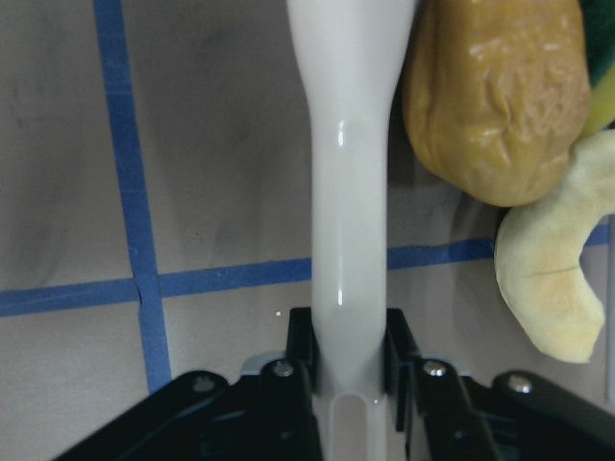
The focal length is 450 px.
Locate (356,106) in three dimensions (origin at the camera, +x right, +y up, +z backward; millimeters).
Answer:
(12, 34, -126)

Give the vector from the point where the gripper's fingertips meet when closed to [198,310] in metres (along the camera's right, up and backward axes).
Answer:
(-0.061, 0.004, -0.031)

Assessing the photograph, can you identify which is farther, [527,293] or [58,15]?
[527,293]

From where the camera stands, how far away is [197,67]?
0.580ft

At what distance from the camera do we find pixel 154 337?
18.9cm

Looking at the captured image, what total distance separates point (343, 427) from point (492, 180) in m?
0.097

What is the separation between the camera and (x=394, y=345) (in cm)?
13.1

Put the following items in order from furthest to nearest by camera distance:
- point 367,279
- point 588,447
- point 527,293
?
1. point 527,293
2. point 367,279
3. point 588,447

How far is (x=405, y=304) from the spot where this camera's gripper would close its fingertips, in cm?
5.6

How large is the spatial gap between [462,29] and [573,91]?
41mm

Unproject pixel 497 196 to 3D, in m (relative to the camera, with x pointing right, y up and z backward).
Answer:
(0.065, 0.012, -0.161)

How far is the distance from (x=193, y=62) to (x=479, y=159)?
11.4 centimetres

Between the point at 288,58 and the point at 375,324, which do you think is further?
the point at 288,58

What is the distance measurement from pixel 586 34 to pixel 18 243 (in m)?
0.234

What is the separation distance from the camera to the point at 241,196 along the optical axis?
187mm

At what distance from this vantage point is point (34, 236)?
0.576 ft

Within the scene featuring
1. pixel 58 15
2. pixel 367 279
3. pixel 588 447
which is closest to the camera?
pixel 588 447

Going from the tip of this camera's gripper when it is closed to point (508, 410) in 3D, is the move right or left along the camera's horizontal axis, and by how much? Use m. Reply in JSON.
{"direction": "right", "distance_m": 0.032}

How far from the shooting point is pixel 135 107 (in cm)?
17.5

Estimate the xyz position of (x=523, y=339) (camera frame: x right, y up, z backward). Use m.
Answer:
(0.102, -0.054, -0.220)

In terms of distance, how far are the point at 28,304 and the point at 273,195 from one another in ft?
0.352

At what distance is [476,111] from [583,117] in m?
0.038

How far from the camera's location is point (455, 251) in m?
0.207

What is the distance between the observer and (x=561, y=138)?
5.90 inches

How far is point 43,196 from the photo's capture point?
17.4 centimetres

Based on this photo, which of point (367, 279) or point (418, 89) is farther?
point (418, 89)

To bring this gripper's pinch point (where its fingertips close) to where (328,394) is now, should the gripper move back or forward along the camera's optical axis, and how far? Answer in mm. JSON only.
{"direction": "back", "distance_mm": 25}
